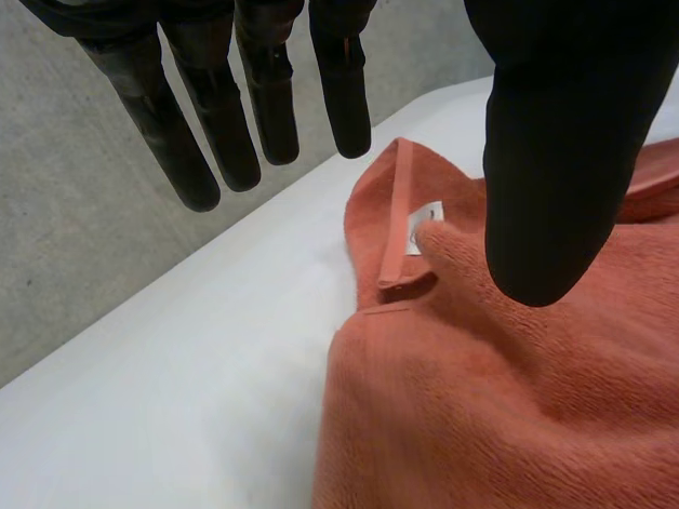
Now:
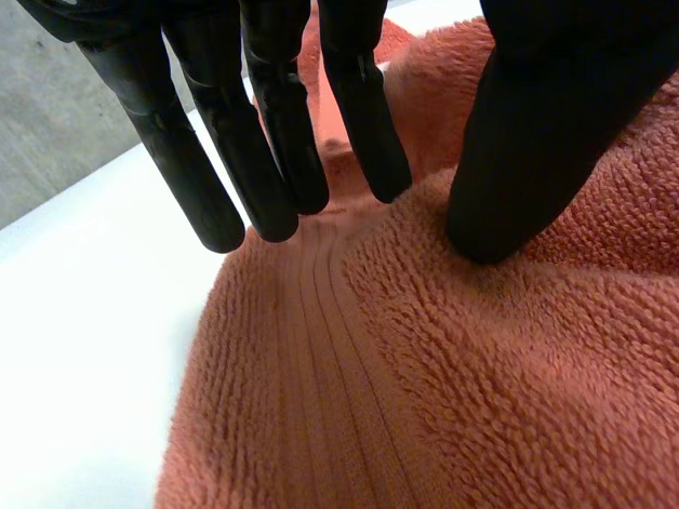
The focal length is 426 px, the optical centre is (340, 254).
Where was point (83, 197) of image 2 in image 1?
[216, 259]
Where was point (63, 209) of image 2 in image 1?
[202, 268]
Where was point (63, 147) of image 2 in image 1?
[199, 217]
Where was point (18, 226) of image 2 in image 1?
[170, 278]
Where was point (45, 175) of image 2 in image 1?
[187, 238]
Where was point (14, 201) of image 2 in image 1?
[165, 258]
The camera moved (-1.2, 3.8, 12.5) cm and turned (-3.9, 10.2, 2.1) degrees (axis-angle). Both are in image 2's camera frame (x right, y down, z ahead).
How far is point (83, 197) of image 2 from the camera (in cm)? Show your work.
In image 1: (216, 259)
Lens distortion: small
With the camera's turn undone = (216, 259) rotated by (3.9, -10.2, -2.1) degrees = (128, 236)
Disparity in x = 128 - 83 = 45 px
Pixels from centre = 128 - 340 = -212 px
Depth = (focal length * move right - pixels from centre * move ahead) / disparity = (426 * (-1.2) - (-212) * 12.5) / 45 = (-511.2 - (-2650)) / 45 = 2138.8 / 45 = 47.5 cm
